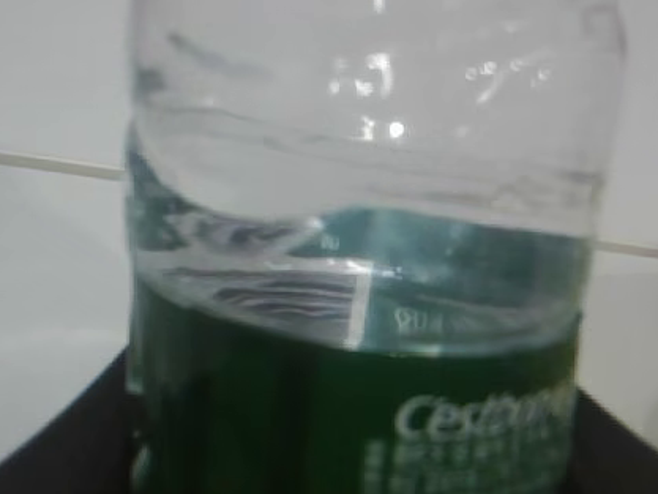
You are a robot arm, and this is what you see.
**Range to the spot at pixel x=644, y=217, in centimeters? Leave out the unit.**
30.5

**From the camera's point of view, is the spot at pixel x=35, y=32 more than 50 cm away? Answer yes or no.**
No.

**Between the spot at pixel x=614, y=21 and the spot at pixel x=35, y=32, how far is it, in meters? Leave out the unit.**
0.356

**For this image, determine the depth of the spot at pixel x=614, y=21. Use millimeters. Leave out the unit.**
496

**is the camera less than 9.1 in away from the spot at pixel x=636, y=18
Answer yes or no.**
No.

